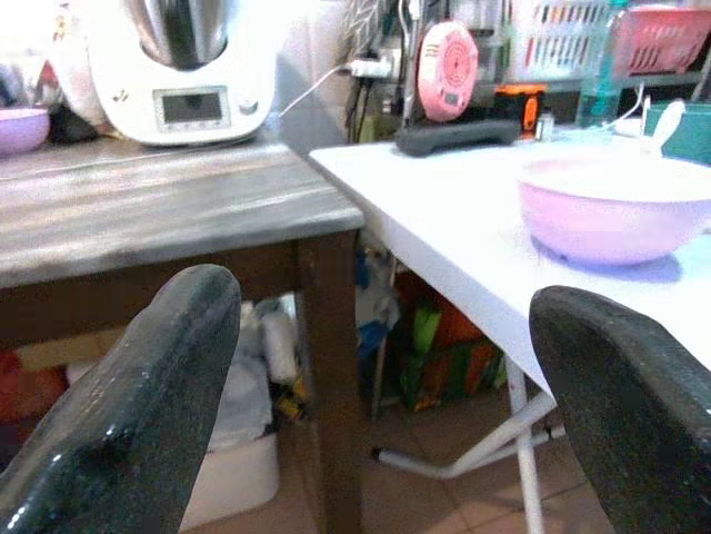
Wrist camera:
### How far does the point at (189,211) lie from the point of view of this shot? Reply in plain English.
The point at (189,211) appears at a camera distance of 46.9 cm.

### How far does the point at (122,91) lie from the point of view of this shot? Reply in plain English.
The point at (122,91) appears at a camera distance of 70.9 cm.

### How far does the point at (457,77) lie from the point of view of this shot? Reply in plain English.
The point at (457,77) appears at a camera distance of 73.1 cm.

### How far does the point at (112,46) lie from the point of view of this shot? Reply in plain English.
The point at (112,46) appears at a camera distance of 72.7 cm.

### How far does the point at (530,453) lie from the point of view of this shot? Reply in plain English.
The point at (530,453) appears at a camera distance of 62.1 cm.

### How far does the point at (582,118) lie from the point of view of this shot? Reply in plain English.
The point at (582,118) appears at a camera distance of 84.3 cm.

